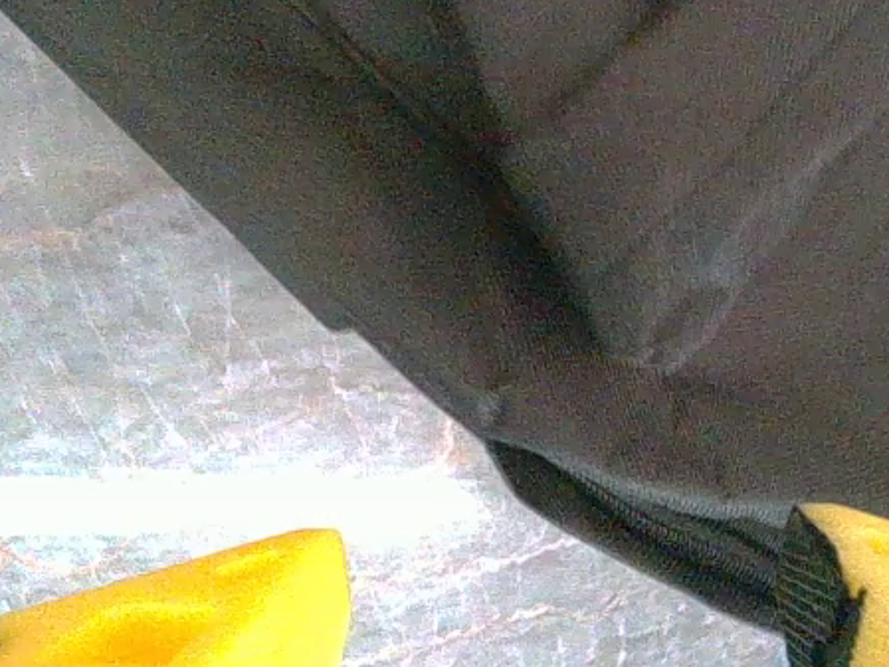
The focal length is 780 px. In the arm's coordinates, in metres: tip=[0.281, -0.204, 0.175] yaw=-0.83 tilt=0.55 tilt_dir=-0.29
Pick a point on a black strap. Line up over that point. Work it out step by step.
Black strap: at (816, 614)
Going straight down, the gripper lands at: (319, 293)
Gap right in the image ≈ 0.018 m
Gap up in the image ≈ -0.001 m
Image right, in the arm's axes = (cos(yaw), sin(yaw)) = (cos(-0.83), sin(-0.83)) = (0.675, -0.738)
Image up, in the arm's axes = (-sin(yaw), cos(yaw)) = (0.738, 0.675)
Move = gap right · image right + gap up · image up = 0.018 · (0.675, -0.738) + (-0.001) · (0.738, 0.675) = (0.011, -0.014) m
Goal = tip + move = (0.281, -0.204) + (0.011, -0.014) = (0.292, -0.218) m
Distance to move = √(0.011² + (-0.014)²) = 0.018 m
Lined up before moving (within 0.02 m)? 0.018 < 0.02, so yes
